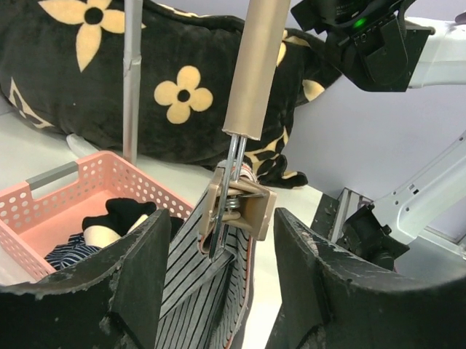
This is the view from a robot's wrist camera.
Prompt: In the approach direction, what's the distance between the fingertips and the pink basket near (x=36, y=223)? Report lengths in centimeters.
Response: Roughly 17.0 cm.

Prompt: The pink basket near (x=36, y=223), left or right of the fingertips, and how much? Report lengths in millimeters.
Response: Estimate: 290 mm to the left.

